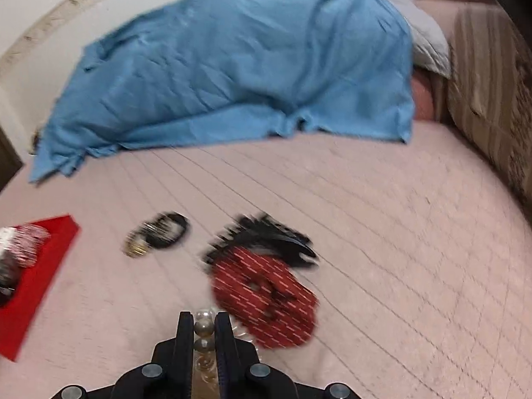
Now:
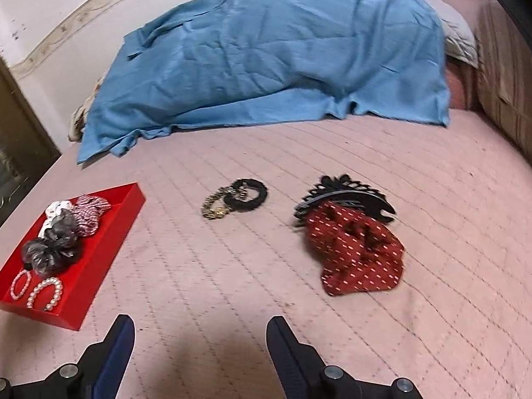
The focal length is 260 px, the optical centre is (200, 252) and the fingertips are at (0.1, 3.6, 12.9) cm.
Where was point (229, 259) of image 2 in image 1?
[140, 302]
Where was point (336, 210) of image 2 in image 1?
[244, 260]
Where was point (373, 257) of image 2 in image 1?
[275, 315]
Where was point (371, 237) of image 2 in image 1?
[276, 292]
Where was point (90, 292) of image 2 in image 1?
[22, 327]
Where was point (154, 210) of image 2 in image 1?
[84, 243]
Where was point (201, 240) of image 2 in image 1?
[118, 279]
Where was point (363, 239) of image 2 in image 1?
[267, 294]
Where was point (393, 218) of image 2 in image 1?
[314, 262]
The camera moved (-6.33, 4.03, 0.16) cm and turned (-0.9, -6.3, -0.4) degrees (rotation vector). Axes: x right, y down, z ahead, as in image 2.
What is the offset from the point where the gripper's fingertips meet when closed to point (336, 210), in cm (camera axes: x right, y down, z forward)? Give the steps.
Match in image 1: (244, 260)
Lens distortion: too large to triangulate
Estimated depth: about 20.7 cm
Right of the camera: about 12.2 cm
Down from the camera: about -3.7 cm
Offset = (right, down, depth) - fingertips = (12.2, -3.7, 20.7) - (0.1, 3.6, 12.9) = (12.1, -7.3, 7.8) cm
If I closed now, would that point be between the fingertips? no
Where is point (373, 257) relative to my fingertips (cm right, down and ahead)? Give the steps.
Match in image 1: (275, 315)
Lens distortion: too large to triangulate
Estimated depth: about 17.8 cm
Right of the camera: about 14.1 cm
Down from the camera: about 0.5 cm
Offset = (right, down, depth) - fingertips = (14.1, 0.5, 17.8) - (0.1, 3.6, 12.9) = (14.0, -3.1, 4.9) cm
If I closed now, would that point be between the fingertips? no
